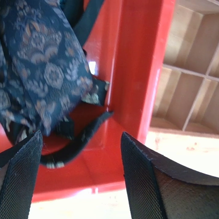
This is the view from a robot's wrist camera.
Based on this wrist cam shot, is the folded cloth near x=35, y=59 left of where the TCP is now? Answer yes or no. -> yes
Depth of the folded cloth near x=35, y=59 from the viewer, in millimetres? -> around 163 mm
